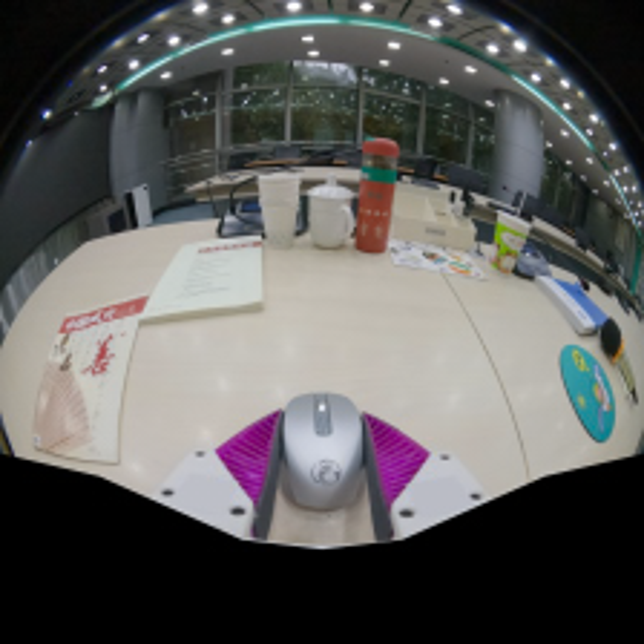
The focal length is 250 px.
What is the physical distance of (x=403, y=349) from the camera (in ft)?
0.889

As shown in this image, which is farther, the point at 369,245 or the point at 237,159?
the point at 237,159

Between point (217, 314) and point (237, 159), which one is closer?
point (217, 314)

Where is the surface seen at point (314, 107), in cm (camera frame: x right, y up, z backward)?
(-14.9, 415.3, -353.5)

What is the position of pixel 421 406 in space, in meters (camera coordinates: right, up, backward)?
(0.092, -0.080, -0.212)

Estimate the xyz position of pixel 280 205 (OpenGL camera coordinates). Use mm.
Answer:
(-76, 209, -417)

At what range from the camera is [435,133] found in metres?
3.805

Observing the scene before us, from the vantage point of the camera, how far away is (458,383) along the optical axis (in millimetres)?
232

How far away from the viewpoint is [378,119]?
146.20 inches

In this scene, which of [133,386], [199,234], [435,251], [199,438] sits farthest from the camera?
[199,234]

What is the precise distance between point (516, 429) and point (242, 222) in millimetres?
614

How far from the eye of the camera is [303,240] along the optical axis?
511 millimetres

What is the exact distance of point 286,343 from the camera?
273mm

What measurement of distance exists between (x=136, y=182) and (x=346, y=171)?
3.914 m

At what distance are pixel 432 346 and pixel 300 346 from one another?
0.153 m

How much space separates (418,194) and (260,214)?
40.7 cm

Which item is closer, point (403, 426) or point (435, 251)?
point (403, 426)

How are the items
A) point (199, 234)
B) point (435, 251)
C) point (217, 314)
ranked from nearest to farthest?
point (217, 314) → point (435, 251) → point (199, 234)

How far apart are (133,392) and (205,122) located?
5523mm

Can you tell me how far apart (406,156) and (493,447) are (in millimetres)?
5639

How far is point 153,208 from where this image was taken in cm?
371.6

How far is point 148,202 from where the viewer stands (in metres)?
3.071

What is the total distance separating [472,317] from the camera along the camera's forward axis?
1.061 ft
